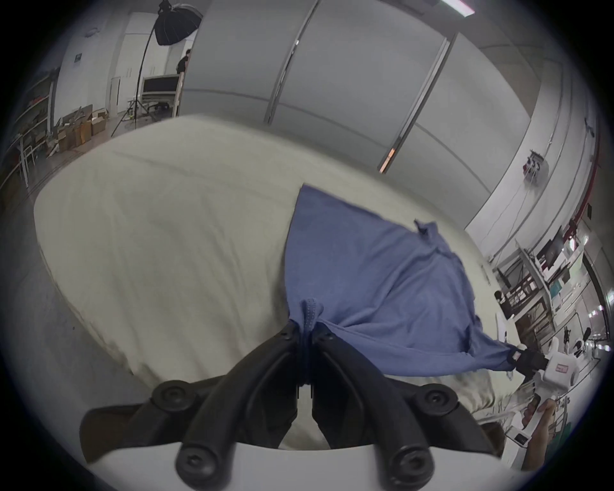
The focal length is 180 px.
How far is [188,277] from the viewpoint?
0.202m

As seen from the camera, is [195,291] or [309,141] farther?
[309,141]

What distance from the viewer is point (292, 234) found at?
1.021 ft

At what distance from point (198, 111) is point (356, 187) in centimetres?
165.9

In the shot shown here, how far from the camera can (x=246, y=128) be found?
70.5 cm

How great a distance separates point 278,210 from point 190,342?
276 millimetres

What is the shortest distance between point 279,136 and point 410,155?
3.606 ft

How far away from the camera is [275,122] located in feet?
4.032

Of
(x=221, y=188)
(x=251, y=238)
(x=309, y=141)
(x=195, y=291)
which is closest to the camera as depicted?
(x=195, y=291)

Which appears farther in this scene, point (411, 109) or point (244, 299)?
point (411, 109)

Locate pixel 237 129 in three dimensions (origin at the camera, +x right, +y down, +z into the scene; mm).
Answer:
(-306, -513, 654)

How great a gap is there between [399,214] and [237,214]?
1.747 feet

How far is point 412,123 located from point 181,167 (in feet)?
4.997

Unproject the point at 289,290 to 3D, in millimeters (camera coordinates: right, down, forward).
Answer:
(-24, 58, 237)

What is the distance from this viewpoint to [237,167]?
1.373ft

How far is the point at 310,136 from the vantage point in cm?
127.7

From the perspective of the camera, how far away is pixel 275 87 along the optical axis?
1.023 m

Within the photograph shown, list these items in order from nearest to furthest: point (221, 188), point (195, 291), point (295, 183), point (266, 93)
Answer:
point (195, 291), point (221, 188), point (295, 183), point (266, 93)

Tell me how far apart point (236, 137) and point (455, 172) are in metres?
1.733

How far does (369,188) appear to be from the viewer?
0.644m

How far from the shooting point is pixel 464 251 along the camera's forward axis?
699 millimetres

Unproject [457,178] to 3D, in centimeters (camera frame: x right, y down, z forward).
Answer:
(138.4, -62.4, 121.6)

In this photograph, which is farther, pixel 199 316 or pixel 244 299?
pixel 244 299
